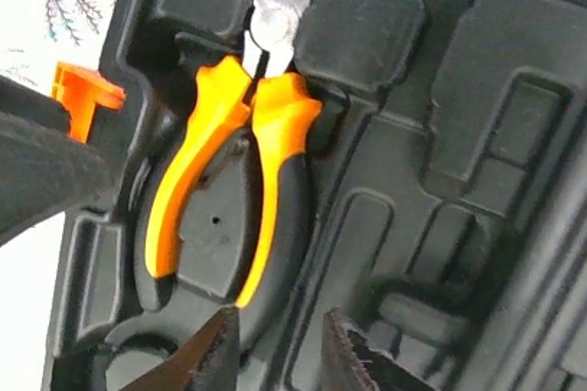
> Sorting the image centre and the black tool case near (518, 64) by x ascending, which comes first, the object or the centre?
the centre
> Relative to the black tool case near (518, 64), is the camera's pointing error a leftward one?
yes
